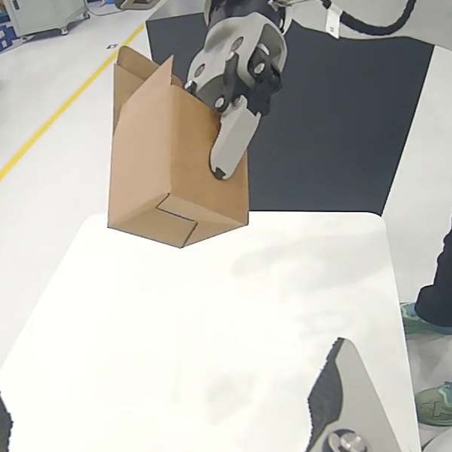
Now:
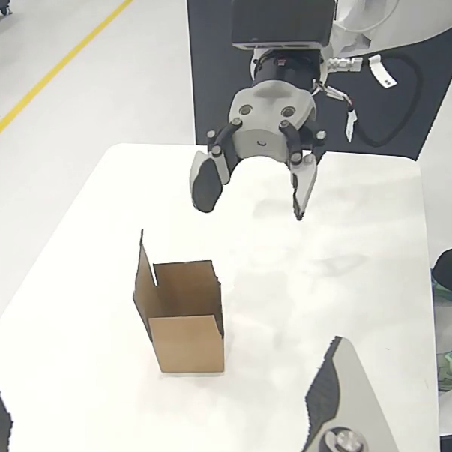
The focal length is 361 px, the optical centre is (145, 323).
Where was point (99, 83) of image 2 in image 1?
[81, 142]
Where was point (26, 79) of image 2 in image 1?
[12, 142]
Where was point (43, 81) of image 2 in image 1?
[28, 142]
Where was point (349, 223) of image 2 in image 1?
[321, 281]
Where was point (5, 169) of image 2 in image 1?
out of view
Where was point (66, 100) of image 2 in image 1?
[50, 160]
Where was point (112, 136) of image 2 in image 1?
[95, 191]
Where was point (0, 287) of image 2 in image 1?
out of view
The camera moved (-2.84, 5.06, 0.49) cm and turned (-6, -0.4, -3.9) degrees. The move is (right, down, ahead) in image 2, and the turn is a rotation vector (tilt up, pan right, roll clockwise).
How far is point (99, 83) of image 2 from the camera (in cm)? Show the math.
Match in image 1: (81, 142)
Lens distortion: too large to triangulate
Depth by eye ≈ 246.8 cm
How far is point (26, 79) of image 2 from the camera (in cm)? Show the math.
Match in image 1: (12, 142)
Lens distortion: too large to triangulate
Depth by eye ≈ 272.2 cm
